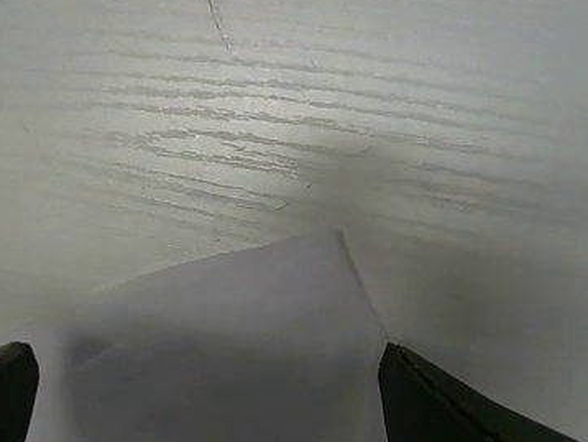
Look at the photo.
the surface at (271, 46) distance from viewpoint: 153 millimetres.
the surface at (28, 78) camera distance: 157 millimetres.
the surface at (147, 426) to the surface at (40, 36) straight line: 101 millimetres.
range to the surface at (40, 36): 156 millimetres.
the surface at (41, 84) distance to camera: 156 millimetres.
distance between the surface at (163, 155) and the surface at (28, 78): 39 millimetres.
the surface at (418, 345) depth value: 155 millimetres.
